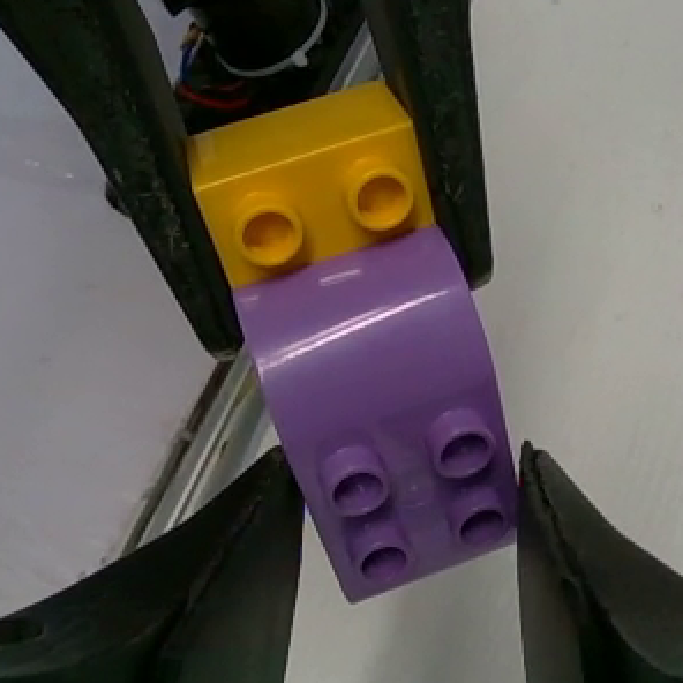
I'm curious how wide the yellow brick at pixel [308, 183] is. Use centimetres. Reply in plain English.
Answer:
It's about 3.1 centimetres across.
would the small purple studded plastic brick at pixel [370, 351] be more than 2 centimetres across
Answer:
Yes.
Depth to the yellow brick at pixel [308, 183], please. Use centimetres. Reply in plain English.
Answer:
12.4 centimetres from the camera.
What is the true 3D distance from the yellow brick at pixel [308, 183] to the small purple studded plastic brick at pixel [370, 351], in centimetres? Reply in plain English.
Answer:
Roughly 2.5 centimetres.
